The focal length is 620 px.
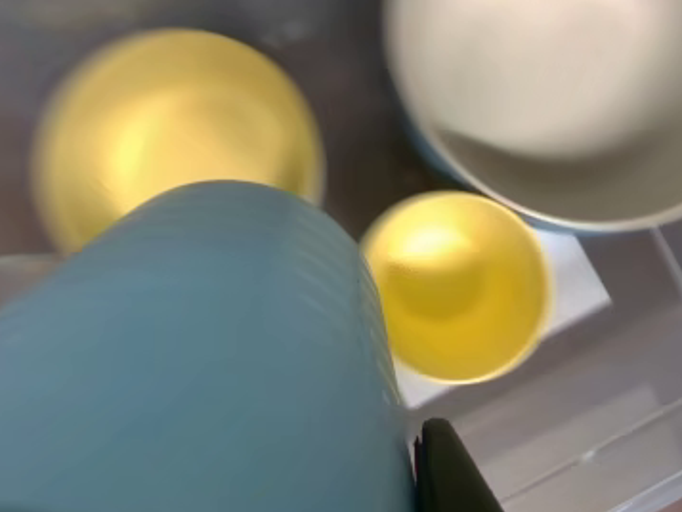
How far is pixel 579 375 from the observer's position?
1.078 ft

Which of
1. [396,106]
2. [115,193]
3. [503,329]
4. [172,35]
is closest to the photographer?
[503,329]

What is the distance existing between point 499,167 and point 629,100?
0.076 m

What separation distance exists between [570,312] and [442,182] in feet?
0.326

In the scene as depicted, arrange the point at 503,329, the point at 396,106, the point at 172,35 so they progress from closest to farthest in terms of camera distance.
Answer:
the point at 503,329 → the point at 172,35 → the point at 396,106

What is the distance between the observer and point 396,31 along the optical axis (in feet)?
0.798

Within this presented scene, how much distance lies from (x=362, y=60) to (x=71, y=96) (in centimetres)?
15.0

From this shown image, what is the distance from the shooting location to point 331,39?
0.346 metres

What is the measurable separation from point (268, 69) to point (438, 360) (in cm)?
15.0

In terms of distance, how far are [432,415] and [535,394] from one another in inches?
2.24

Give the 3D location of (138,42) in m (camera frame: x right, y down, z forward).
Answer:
(-0.092, -0.098, 0.287)

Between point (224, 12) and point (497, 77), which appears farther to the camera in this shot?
point (224, 12)

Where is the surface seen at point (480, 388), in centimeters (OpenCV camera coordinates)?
(7.5, 7.1, 33.1)

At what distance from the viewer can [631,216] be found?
23.8cm

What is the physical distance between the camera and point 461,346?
27.8 cm

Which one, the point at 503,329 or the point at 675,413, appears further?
the point at 675,413

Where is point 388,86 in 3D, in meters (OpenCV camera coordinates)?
(0.027, -0.095, 0.342)

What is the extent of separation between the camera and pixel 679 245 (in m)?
0.329

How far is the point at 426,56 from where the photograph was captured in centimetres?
27.8

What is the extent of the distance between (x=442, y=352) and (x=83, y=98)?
0.198 meters

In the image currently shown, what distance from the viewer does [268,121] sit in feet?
1.008

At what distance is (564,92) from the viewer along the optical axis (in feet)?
1.005

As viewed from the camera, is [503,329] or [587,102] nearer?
[503,329]
